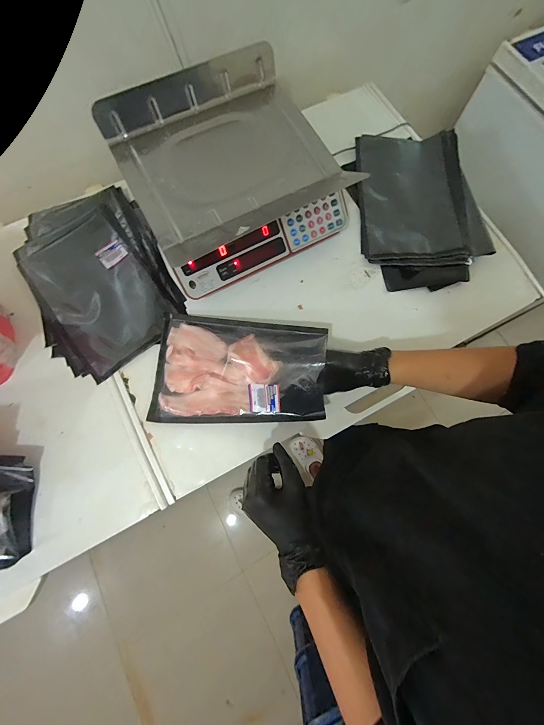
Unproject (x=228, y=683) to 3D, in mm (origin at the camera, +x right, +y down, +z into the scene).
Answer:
(-183, 1343, 1232)

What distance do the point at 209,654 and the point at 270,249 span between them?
1.67 m

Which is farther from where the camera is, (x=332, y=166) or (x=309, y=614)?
(x=332, y=166)

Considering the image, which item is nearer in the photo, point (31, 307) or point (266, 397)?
point (266, 397)

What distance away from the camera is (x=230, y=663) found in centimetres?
126.2

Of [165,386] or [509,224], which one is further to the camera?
[509,224]

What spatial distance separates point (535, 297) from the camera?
588 millimetres

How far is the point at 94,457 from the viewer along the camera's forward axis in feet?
1.65

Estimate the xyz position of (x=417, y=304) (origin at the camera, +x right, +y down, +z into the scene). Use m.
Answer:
(0.287, -0.114, 0.580)

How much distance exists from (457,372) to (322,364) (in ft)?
0.64

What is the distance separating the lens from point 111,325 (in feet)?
1.81

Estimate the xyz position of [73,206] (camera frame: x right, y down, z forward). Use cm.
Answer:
(-41.1, -32.4, 61.1)

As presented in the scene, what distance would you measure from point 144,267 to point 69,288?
146 millimetres

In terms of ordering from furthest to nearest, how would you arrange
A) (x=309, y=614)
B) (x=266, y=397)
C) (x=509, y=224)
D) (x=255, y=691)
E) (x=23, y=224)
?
(x=255, y=691) > (x=509, y=224) > (x=23, y=224) > (x=266, y=397) > (x=309, y=614)

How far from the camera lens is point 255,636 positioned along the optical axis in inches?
51.09

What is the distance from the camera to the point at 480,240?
23.12 inches

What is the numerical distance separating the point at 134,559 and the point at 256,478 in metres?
1.43

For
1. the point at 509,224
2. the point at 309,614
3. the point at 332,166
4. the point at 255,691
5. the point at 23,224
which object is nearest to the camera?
the point at 309,614

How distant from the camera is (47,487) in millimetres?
486

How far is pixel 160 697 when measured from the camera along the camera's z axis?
1.22 metres

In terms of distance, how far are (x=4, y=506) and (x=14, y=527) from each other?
0.118 feet

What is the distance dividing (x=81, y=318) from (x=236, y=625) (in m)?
1.49

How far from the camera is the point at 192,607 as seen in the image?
4.452 ft
